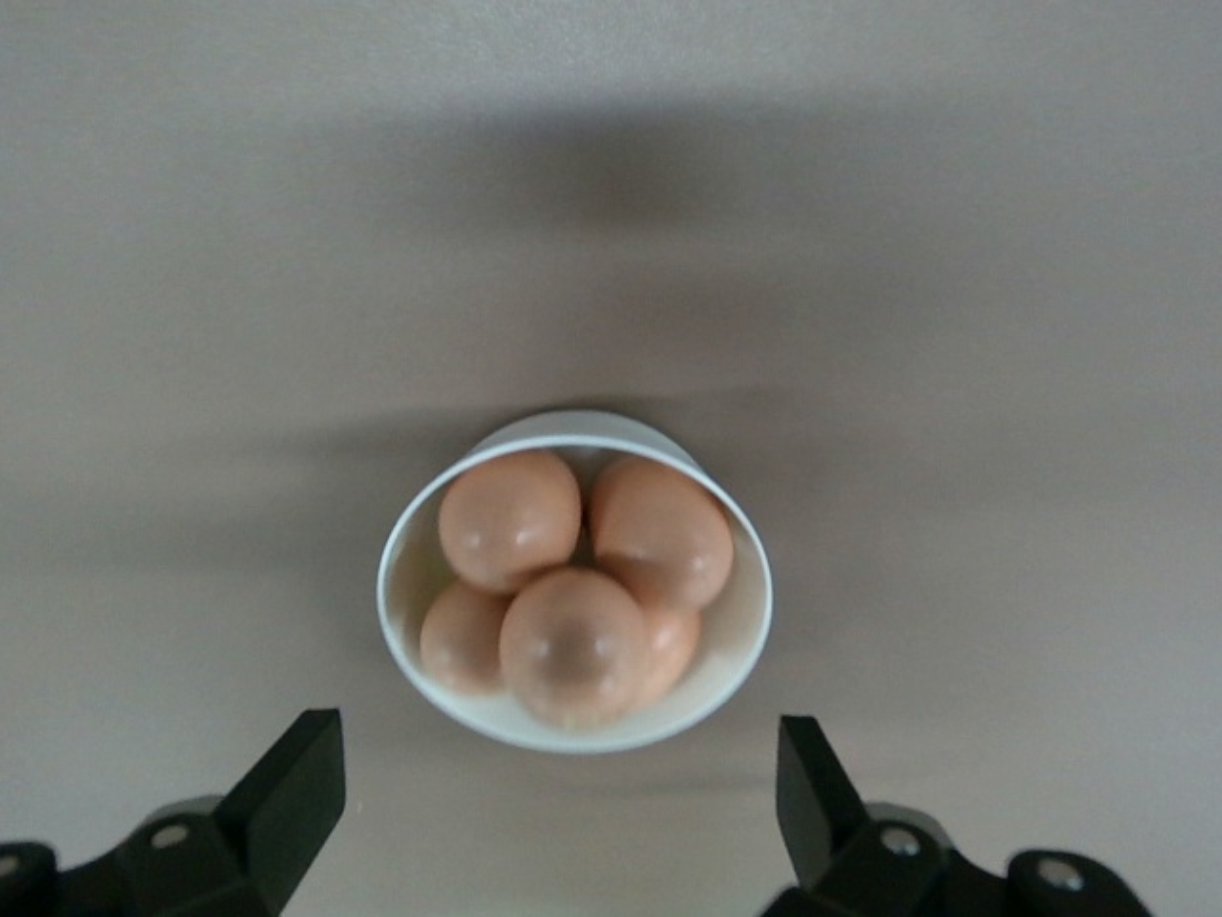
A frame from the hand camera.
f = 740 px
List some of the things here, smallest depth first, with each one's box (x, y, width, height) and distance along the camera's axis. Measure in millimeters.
brown egg: [500, 567, 149, 163], 204 mm
brown egg: [439, 451, 141, 143], 209 mm
brown egg: [590, 457, 143, 152], 209 mm
brown egg: [634, 608, 69, 101], 227 mm
brown egg: [420, 581, 90, 112], 227 mm
white bowl: [378, 411, 395, 344], 231 mm

